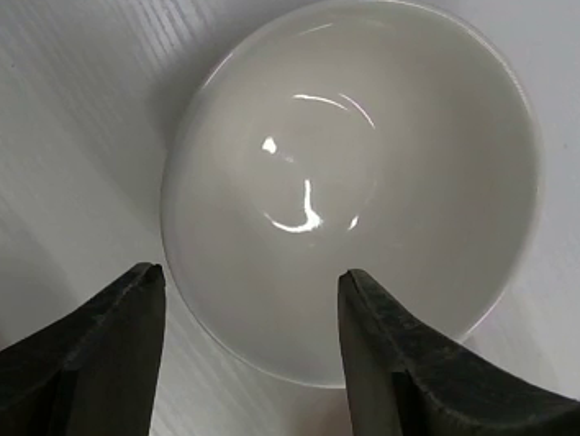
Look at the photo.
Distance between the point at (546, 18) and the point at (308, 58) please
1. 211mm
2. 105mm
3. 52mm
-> 2. 105mm
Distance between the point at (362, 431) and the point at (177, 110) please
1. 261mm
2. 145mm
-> 2. 145mm
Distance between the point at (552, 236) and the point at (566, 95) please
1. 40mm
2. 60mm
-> 2. 60mm
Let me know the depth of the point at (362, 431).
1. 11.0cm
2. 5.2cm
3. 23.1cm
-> 1. 11.0cm
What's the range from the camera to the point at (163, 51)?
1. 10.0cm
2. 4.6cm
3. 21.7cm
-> 3. 21.7cm
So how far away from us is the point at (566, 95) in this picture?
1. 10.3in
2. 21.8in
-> 1. 10.3in
